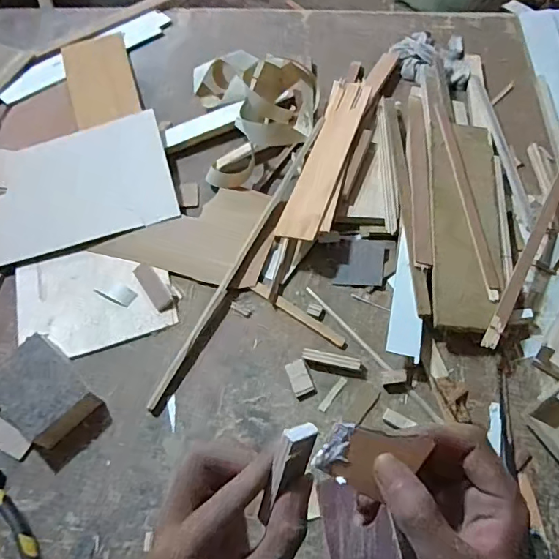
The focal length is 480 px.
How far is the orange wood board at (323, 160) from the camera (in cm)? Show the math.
Endpoints: (356, 83), (293, 238)
Actual size ≈ 28.4 cm
Size in pixels = √((356 − 293)² + (238 − 83)²) = 167 px
Distance from the camera = focal length × actual size ÷ size in pixels = 480 × 28.4 ÷ 167 = 81.6 cm
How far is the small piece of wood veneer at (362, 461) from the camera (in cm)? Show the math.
Endpoints: (338, 424), (417, 473)
Actual size ≈ 4.6 cm
Size in pixels = √((417 − 338)² + (473 − 424)²) = 93 px
Distance from the camera = focal length × actual size ÷ size in pixels = 480 × 4.6 ÷ 93 = 23.7 cm
